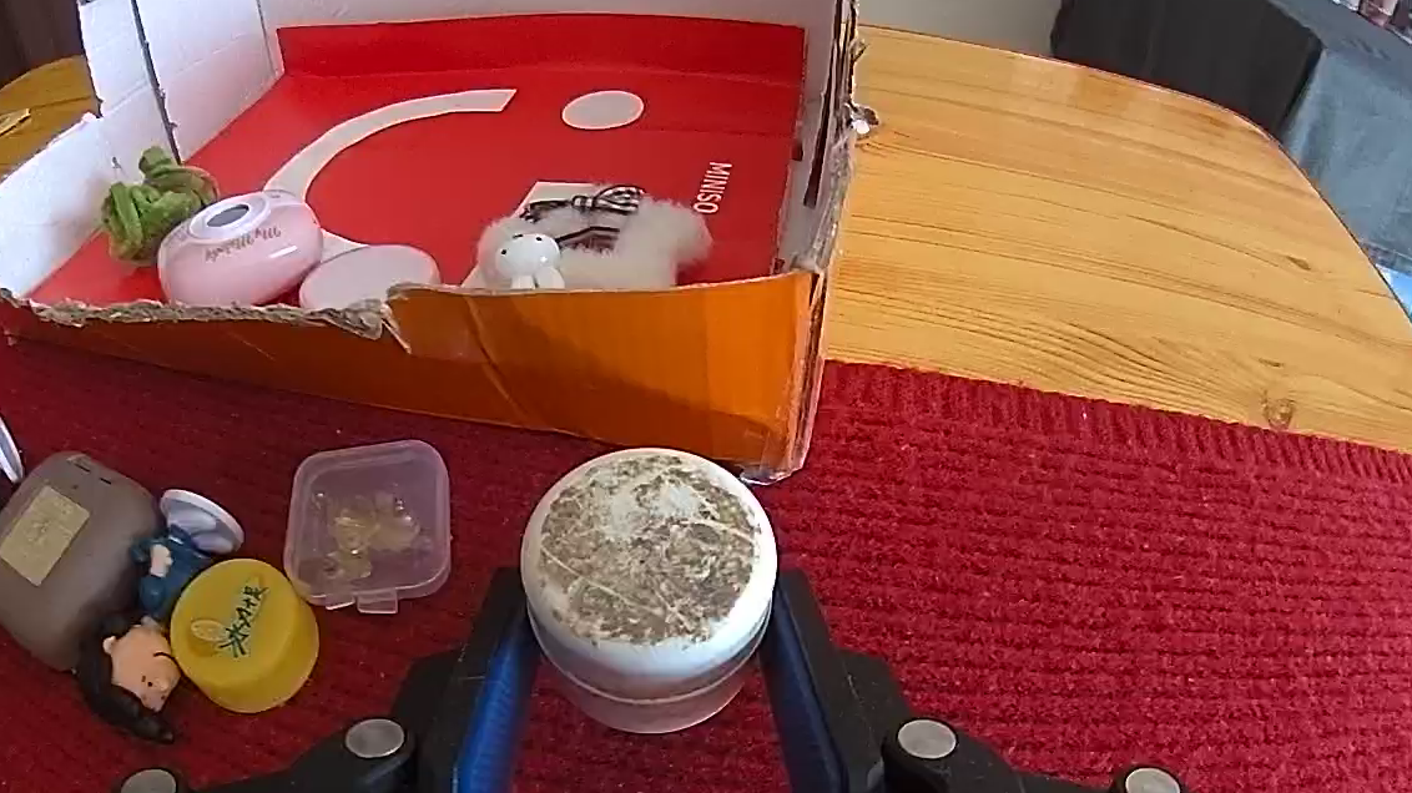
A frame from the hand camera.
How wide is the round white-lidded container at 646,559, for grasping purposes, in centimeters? Probably around 3.3 centimeters.
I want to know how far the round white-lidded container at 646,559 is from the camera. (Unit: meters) That's 0.099 meters.
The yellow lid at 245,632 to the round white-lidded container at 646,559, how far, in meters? I'd say 0.084 meters.
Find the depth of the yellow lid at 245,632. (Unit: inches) I'd say 5.0 inches.
